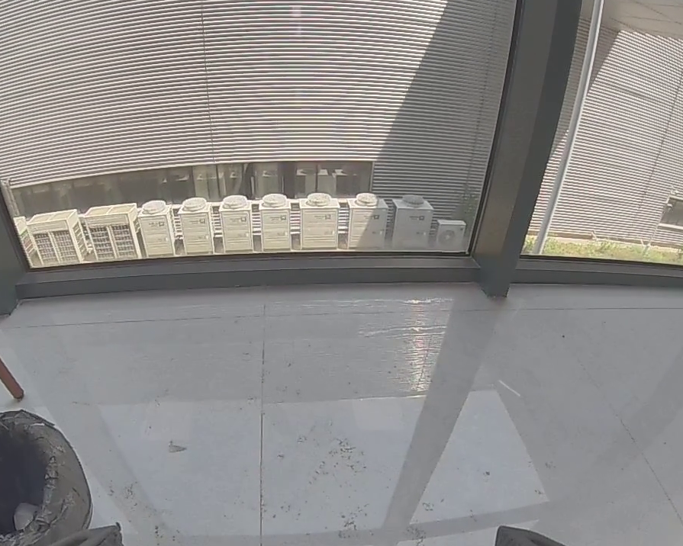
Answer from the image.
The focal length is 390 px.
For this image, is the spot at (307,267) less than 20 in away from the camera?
no

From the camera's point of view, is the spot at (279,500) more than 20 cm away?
yes

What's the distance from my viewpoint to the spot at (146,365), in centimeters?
75 cm

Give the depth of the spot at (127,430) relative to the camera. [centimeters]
61 cm

